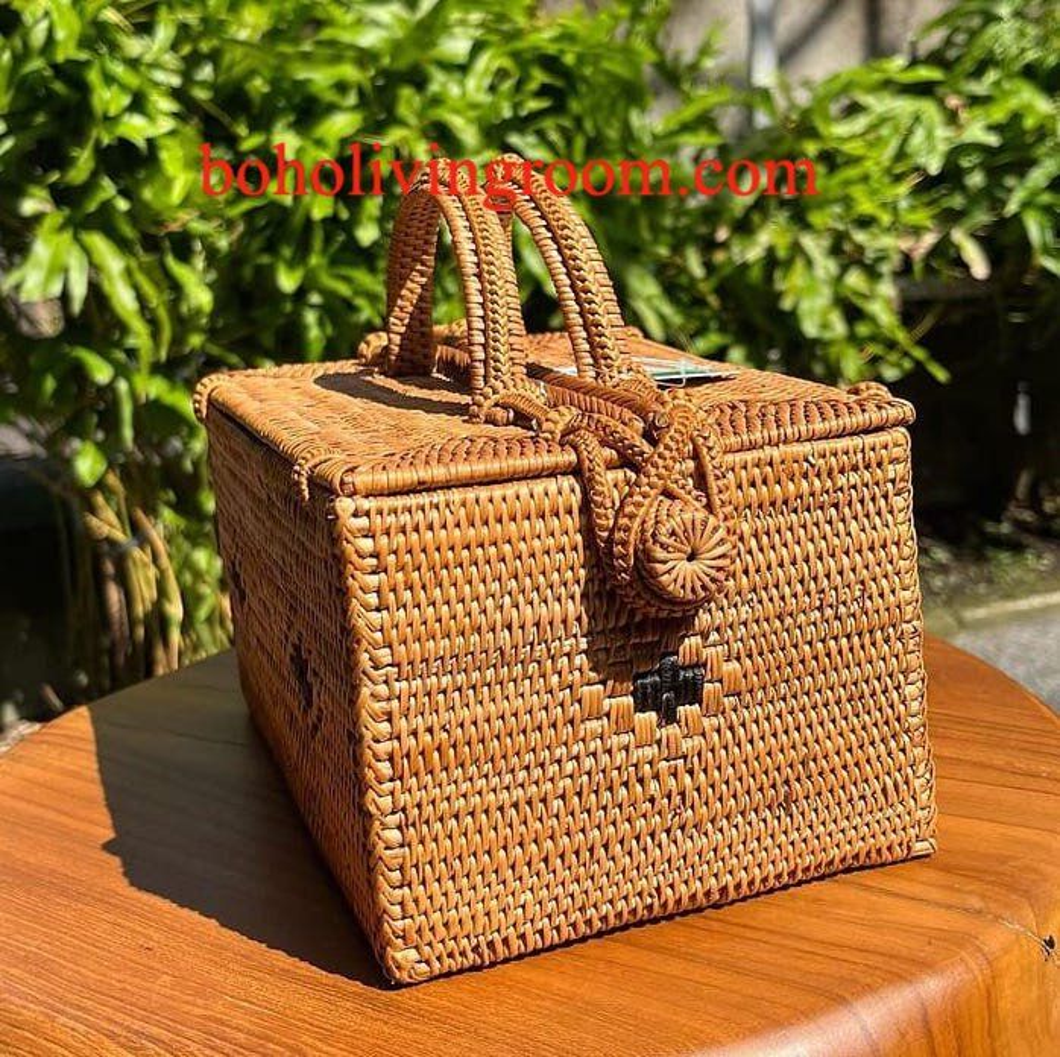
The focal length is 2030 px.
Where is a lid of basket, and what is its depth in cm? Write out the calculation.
Pixel: (460, 450)
Edge pixels: (199, 407), (910, 407)
Span in pixels = 910 - 199 = 711 px
Physical span ≈ 22.9 cm
Depth = focal length × physical span / span in pixels = 2030 × 22.9 / 711 = 65.4 cm
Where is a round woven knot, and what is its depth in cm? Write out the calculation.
Pixel: (684, 553)
Edge pixels: (673, 500), (694, 605)
Span in pixels = √((694 - 673)² + (605 - 500)²) = 107 px
Physical span ≈ 3.2 cm
Depth = focal length × physical span / span in pixels = 2030 × 3.2 / 107 = 60.7 cm
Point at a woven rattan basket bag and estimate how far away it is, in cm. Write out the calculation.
Pixel: (567, 608)
Edge pixels: (214, 377), (901, 857)
Span in pixels = √((901 - 214)² + (857 - 377)²) = 838 px
Physical span ≈ 26.2 cm
Depth = focal length × physical span / span in pixels = 2030 × 26.2 / 838 = 63.5 cm
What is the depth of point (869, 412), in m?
0.649
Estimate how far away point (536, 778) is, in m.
0.622
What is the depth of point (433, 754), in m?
0.610
